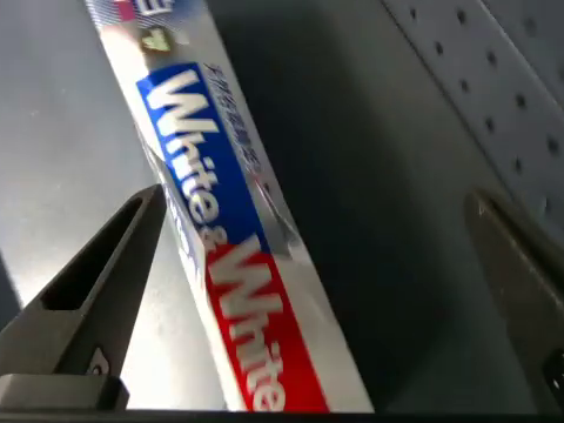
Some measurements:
the shelf seen at (13, 118) ↔ pixel (364, 140) distance (centimeters):
19.1
pixel (558, 373) depth (centimeters):
7.8
far object pixel (309, 302) vs pixel (458, 396):
pixel (458, 396)
the shelf seen at (13, 118) observed depth (centimeters):
20.3
how much farther pixel (348, 55) is than pixel (532, 19) (centimeters):
5.6
pixel (492, 371) range from camera (centimeters):
20.2
estimated 3D distance, pixel (348, 55) to pixel (309, 302) (centimeters):
16.9
